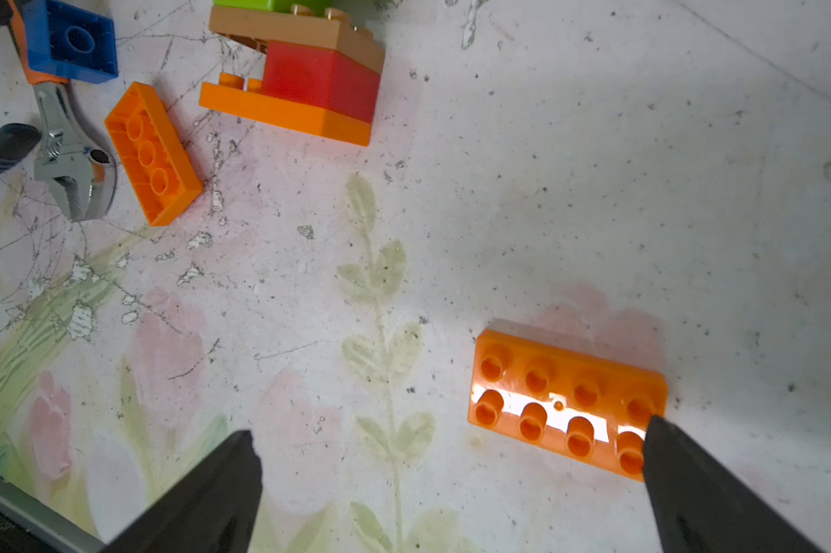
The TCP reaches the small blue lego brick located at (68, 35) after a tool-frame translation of 20.7 cm left, 7.2 cm up and 17.2 cm forward.
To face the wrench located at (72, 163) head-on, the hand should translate 21.6 cm left and 1.0 cm up.
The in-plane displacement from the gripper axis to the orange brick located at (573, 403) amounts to 4.1 cm right and 2.5 cm down.
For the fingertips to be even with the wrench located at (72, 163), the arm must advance 15.5 cm.
